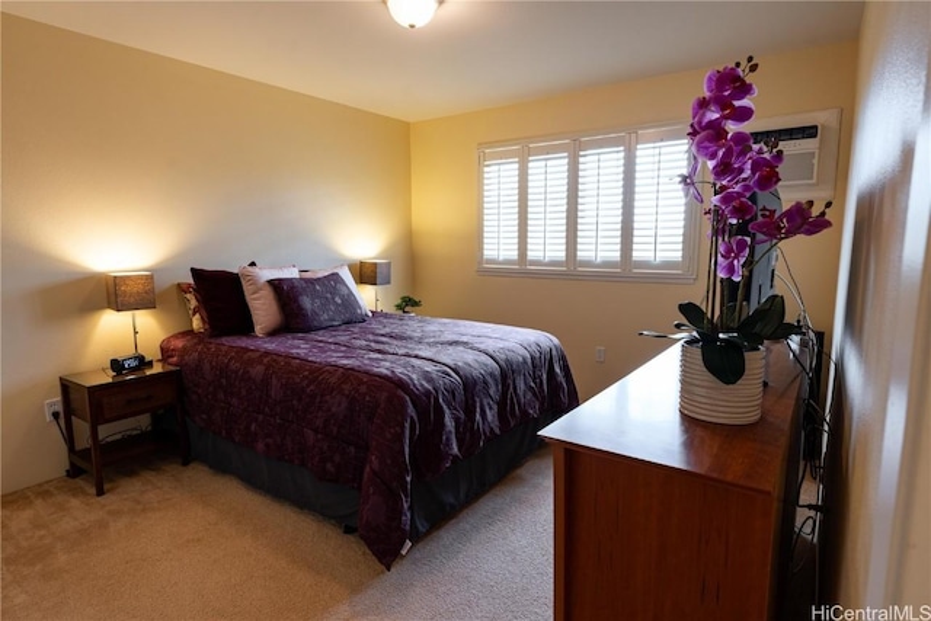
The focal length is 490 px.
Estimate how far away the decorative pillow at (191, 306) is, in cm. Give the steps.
Opposite edges: (184, 282), (202, 332)
Physical size ≈ 34.0 cm
Size in the image = sqrt((202 - 184)^2 + (332 - 282)^2) = 53 px
Distance = focal length * physical size / size in the image = 490 * 34.0 / 53 = 314.3 cm
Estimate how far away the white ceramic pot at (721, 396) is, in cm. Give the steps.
Opposite edges: (679, 383), (764, 383)
Physical size ≈ 19.8 cm
Size in the image = 764 - 679 = 85 px
Distance = focal length * physical size / size in the image = 490 * 19.8 / 85 = 114.1 cm
